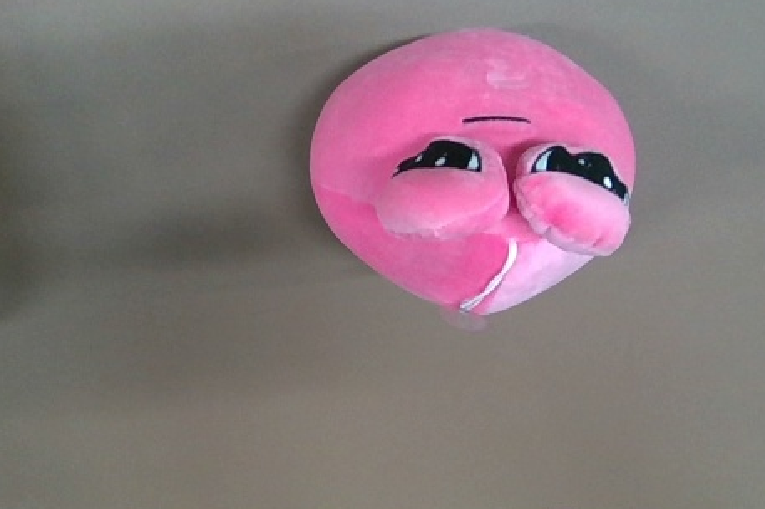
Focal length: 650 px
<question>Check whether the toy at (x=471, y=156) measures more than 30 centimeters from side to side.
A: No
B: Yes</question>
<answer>A</answer>
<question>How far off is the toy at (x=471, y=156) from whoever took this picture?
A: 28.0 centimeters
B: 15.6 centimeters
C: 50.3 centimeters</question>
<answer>A</answer>
